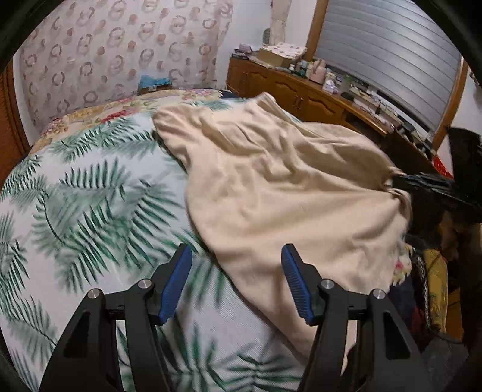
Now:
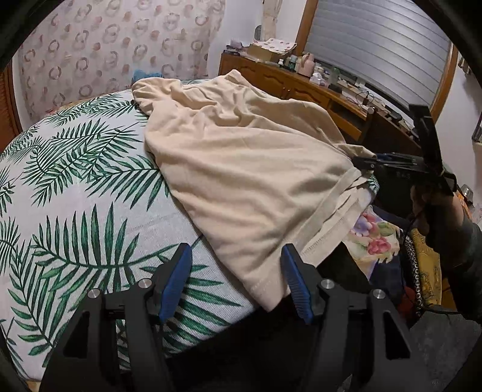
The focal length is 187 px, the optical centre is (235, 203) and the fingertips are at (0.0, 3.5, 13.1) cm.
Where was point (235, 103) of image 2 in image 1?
[285, 152]
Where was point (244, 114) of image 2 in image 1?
[298, 168]
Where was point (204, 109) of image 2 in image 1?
[252, 163]
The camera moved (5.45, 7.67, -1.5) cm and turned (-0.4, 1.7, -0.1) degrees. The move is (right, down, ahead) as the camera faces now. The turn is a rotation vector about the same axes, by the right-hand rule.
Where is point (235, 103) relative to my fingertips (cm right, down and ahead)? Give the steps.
Same point in image 1: (285, 152)
Lens distortion: too large to triangulate
Estimated depth ~ 23.7 cm
Right of the camera ~ 0.0 cm
Down from the camera ~ -14.0 cm
Offset = (right, down, depth) - fingertips = (0.0, -14.0, 23.7) - (0.0, 3.5, 13.1) = (0.0, -17.5, 10.6) cm
Would the fingertips close on that exact spot? no
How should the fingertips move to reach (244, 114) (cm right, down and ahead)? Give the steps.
Same point in image 1: (298, 168)
Lens distortion: too large to triangulate
Estimated depth ~ 22.3 cm
Right of the camera ~ 1.2 cm
Down from the camera ~ -11.5 cm
Offset = (right, down, depth) - fingertips = (1.2, -11.5, 22.3) - (0.0, 3.5, 13.1) = (1.2, -15.0, 9.2) cm
Would the fingertips close on that exact spot? no
